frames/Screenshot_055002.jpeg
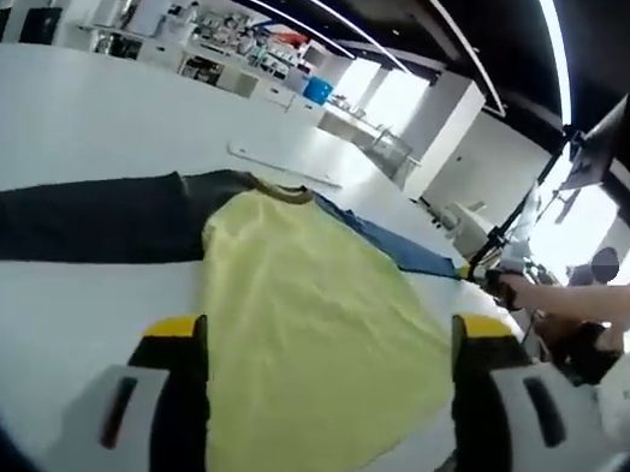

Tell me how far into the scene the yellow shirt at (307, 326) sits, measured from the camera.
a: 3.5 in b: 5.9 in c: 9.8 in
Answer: c
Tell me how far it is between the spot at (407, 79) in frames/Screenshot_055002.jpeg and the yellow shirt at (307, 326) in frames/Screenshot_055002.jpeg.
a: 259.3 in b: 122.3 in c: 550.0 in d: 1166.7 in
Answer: a
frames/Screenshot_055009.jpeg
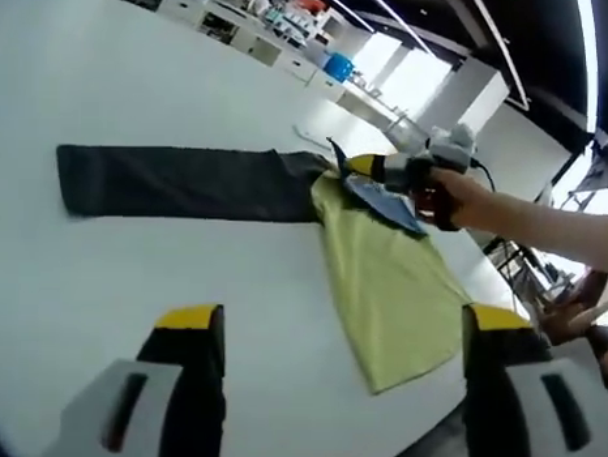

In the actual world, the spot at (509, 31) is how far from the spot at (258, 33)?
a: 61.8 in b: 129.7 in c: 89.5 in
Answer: b
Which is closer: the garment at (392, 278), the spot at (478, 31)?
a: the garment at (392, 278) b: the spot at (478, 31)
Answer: a
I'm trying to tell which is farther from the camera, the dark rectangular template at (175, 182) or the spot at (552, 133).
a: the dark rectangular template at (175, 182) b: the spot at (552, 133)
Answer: b
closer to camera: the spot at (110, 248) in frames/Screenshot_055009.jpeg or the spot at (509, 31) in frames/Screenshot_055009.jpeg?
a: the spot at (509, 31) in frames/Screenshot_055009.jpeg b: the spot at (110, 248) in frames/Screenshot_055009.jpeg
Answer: b
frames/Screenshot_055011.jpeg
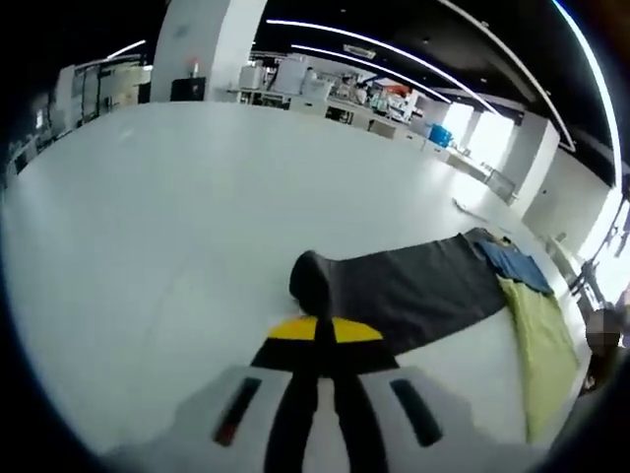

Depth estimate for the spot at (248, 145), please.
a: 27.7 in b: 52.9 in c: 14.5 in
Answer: c
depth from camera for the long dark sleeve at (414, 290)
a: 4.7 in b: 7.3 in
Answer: b
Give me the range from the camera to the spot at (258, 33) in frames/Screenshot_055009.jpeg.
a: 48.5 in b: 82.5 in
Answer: b
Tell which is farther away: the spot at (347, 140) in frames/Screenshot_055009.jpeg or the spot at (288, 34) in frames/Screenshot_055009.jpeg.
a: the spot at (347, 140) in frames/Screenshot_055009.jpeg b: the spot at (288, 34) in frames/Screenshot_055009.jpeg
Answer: b
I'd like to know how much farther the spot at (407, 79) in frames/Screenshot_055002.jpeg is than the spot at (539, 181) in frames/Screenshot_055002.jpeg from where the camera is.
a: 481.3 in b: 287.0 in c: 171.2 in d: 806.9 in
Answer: c
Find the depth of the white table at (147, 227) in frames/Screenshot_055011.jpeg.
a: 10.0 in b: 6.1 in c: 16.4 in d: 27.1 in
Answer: b
